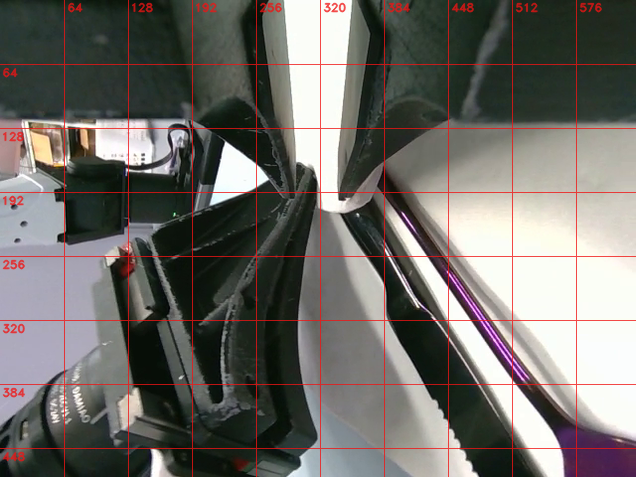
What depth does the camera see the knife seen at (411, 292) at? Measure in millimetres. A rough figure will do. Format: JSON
{"answer_mm": 130}
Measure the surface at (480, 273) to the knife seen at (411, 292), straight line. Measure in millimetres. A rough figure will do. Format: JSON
{"answer_mm": 26}
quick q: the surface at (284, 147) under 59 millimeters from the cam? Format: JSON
{"answer": false}
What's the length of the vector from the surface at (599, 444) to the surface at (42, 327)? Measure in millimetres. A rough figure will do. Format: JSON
{"answer_mm": 744}
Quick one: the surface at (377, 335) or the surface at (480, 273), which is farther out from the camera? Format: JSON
{"answer": "surface at (377, 335)"}
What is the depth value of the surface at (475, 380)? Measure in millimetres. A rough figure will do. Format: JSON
{"answer_mm": 109}
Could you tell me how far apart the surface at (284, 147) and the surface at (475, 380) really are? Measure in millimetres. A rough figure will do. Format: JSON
{"answer_mm": 84}
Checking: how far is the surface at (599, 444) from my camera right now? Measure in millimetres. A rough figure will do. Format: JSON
{"answer_mm": 81}
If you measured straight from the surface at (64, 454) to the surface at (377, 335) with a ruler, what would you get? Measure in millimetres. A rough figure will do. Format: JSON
{"answer_mm": 116}
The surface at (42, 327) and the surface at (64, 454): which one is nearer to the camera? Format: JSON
{"answer": "surface at (64, 454)"}
